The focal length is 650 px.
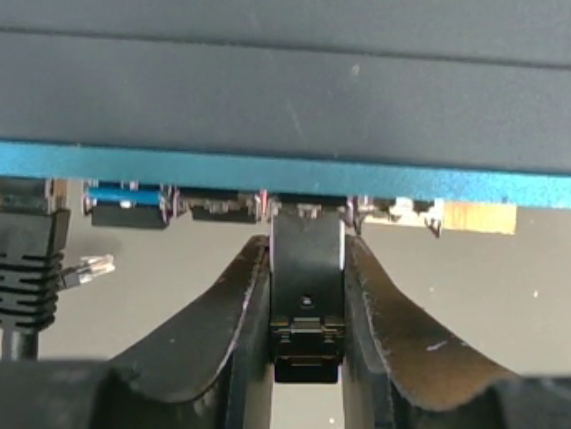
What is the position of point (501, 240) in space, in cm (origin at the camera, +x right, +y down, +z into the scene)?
(13.4, 1.6, 40.2)

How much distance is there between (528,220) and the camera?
0.402m

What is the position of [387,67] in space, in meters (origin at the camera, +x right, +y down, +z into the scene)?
(0.015, -0.021, 0.092)

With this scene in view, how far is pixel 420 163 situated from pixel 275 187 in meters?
0.021

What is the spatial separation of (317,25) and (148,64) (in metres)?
0.025

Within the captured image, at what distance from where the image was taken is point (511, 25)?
91 mm

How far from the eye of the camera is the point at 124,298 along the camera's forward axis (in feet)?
1.286

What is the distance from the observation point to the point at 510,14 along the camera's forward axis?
9.1 cm

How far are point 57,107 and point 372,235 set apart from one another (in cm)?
31.6

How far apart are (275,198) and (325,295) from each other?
0.024m

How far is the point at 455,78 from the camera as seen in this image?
3.62 inches

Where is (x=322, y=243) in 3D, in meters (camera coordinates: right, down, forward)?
(0.006, 0.005, 0.113)

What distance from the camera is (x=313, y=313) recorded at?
0.118m

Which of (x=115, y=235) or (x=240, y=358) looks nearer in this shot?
(x=240, y=358)

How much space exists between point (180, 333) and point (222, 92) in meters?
0.034

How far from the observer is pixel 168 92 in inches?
3.62

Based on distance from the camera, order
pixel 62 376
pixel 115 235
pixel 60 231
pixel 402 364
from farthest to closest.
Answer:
pixel 115 235
pixel 60 231
pixel 402 364
pixel 62 376

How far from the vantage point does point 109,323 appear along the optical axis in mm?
393

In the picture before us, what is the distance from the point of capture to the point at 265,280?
11.5cm

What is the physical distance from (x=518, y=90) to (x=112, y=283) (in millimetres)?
334

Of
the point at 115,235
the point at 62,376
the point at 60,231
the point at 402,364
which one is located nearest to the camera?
the point at 62,376

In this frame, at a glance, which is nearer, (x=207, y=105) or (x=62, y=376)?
(x=62, y=376)

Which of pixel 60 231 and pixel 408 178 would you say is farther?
pixel 60 231
